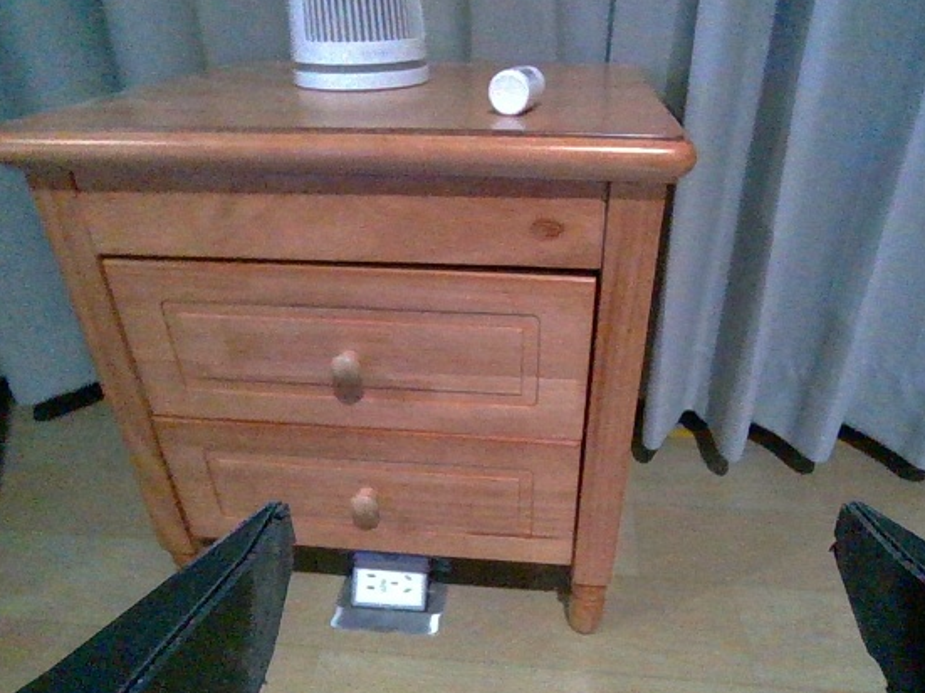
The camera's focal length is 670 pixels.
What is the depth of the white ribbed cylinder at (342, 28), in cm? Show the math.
True size: about 11.8 cm
Edges: (289, 28), (423, 28)
Size in pixels = 423 - 289 = 134 px
Distance = focal length * true size / size in pixels = 670 * 11.8 / 134 = 59.0 cm
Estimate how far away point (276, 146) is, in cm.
43.5
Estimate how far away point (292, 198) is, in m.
0.463
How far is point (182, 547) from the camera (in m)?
0.672
